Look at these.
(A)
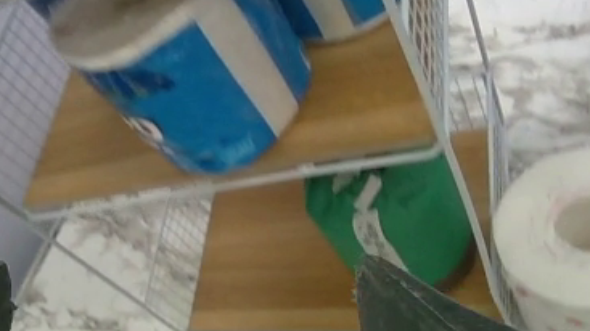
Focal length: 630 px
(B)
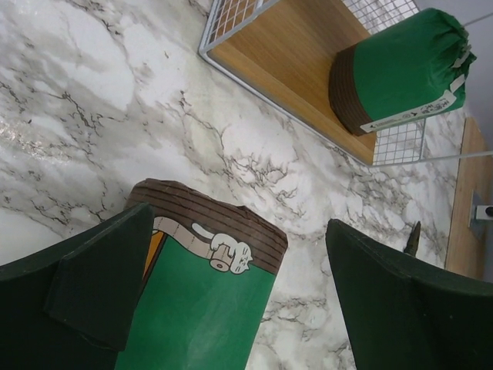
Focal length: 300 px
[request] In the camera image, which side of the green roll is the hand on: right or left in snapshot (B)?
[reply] Left.
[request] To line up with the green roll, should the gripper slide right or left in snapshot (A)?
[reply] Right.
